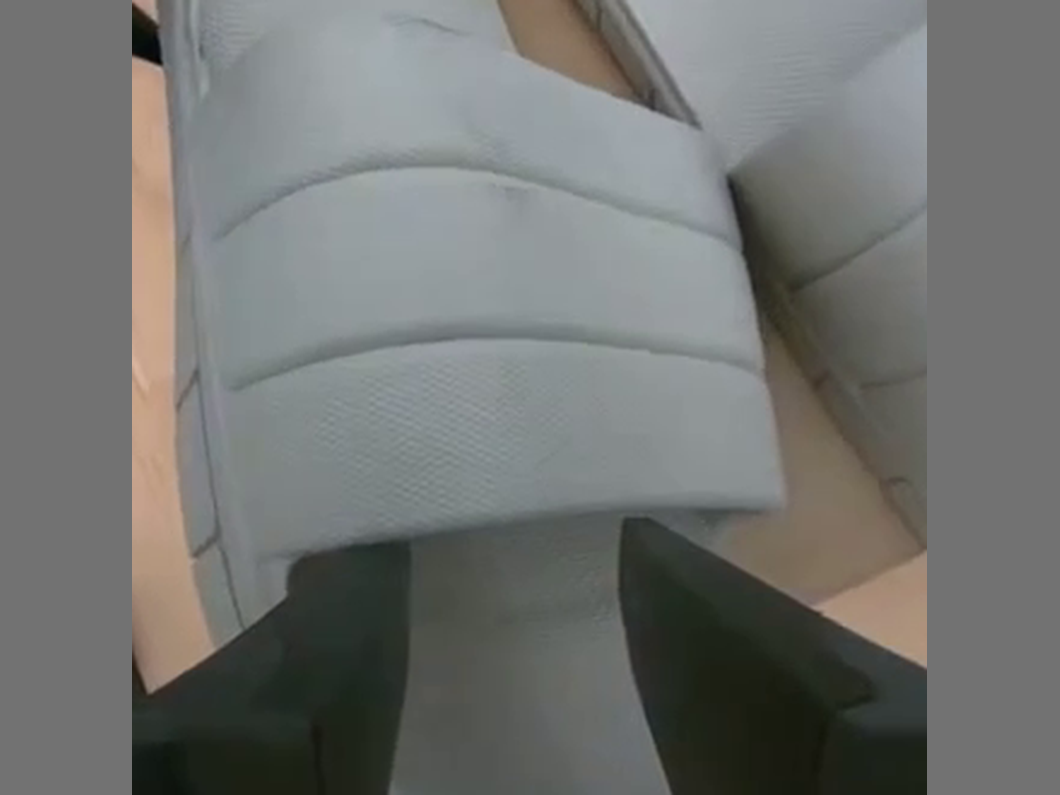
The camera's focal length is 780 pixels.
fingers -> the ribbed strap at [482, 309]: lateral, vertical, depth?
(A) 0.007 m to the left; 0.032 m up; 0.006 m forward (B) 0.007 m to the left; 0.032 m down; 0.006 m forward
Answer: (A) 0.007 m to the left; 0.032 m up; 0.006 m forward
